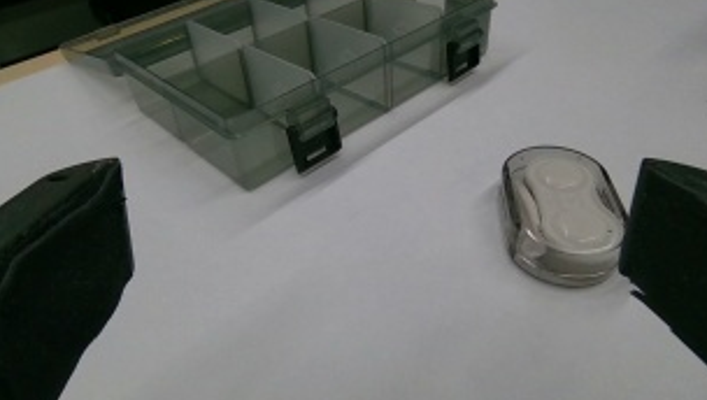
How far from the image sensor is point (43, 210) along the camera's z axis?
0.224ft

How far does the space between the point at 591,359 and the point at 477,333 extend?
3.5 cm

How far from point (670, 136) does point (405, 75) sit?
0.136m

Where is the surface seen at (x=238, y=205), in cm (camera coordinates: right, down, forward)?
(-5.3, 0.2, 23.1)

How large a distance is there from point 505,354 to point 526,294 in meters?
0.027

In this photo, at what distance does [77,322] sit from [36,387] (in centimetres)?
1.0

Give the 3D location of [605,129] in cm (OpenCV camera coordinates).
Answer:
(12.8, -3.6, 25.7)

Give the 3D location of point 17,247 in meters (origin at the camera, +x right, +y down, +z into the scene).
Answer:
(-0.042, 0.006, 0.062)

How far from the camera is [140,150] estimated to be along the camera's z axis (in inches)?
10.83

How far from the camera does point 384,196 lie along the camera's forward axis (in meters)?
0.228

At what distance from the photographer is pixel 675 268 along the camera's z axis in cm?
7.0

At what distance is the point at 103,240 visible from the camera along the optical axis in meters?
0.079

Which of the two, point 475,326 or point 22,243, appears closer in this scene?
point 22,243

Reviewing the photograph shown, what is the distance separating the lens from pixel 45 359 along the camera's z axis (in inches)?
2.62

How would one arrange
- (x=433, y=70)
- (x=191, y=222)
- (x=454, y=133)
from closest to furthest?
(x=191, y=222)
(x=454, y=133)
(x=433, y=70)

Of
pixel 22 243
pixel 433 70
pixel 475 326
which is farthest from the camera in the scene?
pixel 433 70

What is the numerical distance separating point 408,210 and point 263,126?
7.3cm

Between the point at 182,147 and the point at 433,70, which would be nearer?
the point at 182,147

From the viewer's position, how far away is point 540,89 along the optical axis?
29.2cm

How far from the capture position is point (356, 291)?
0.616 feet

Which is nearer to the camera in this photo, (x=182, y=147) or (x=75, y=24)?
(x=182, y=147)

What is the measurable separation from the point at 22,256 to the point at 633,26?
39.4 centimetres

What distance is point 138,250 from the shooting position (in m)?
0.213
